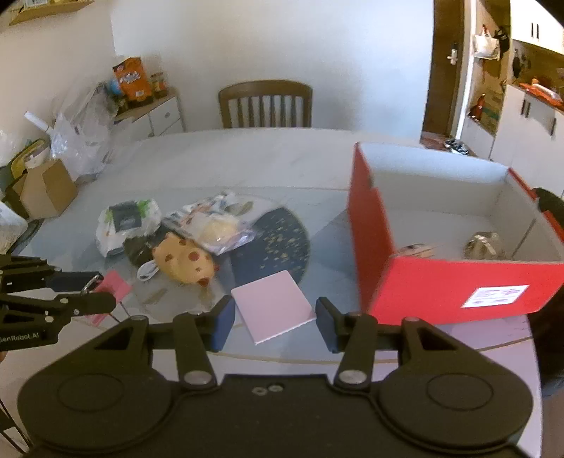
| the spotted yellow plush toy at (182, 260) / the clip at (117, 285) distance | 8.6 centimeters |
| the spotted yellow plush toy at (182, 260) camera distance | 27.3 centimeters |
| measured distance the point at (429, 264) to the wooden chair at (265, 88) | 121.2 centimeters |
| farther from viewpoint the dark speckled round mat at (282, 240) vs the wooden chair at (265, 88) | the wooden chair |
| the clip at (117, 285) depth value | 19.8 centimeters |
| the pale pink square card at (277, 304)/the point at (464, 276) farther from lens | the point at (464, 276) |
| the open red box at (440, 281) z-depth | 18.5 centimeters |
